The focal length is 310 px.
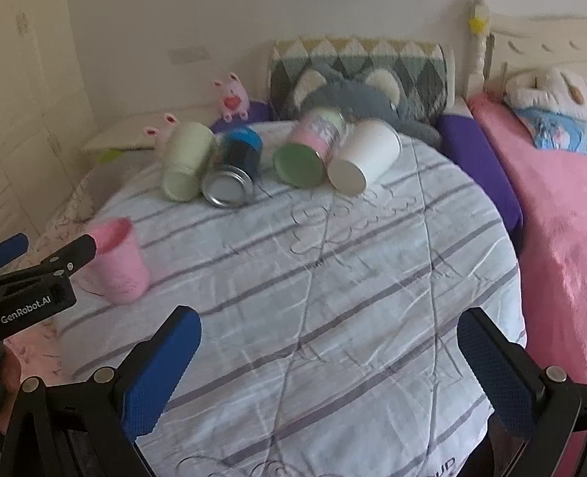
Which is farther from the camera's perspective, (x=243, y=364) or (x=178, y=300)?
(x=178, y=300)

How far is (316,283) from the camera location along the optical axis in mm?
276

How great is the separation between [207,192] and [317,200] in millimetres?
134

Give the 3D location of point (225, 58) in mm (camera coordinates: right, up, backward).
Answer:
(-347, 847, -1263)

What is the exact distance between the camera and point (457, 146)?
722 millimetres

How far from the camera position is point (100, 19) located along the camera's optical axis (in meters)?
1.204

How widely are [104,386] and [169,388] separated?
2.5cm

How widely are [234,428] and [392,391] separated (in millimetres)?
115

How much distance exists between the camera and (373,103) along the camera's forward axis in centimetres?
89.3

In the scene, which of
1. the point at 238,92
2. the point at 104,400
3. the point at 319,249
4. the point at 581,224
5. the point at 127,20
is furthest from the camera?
the point at 127,20

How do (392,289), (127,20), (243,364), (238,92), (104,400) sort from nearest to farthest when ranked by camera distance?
(104,400)
(243,364)
(392,289)
(238,92)
(127,20)

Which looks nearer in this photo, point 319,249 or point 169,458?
point 169,458

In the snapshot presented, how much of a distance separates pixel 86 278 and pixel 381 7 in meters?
1.279

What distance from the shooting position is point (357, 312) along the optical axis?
24.6 centimetres

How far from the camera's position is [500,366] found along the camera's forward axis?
70 millimetres

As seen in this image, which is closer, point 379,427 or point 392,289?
point 379,427

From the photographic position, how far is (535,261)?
0.483 meters

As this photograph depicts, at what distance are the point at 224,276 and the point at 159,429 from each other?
160 millimetres

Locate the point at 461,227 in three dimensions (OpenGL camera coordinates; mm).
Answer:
(184, 11, -302)

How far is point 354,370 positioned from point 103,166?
4.610 feet

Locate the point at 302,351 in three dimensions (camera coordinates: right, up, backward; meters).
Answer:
(0.006, -0.087, -0.227)

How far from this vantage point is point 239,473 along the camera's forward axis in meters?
0.164

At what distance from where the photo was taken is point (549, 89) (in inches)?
27.83
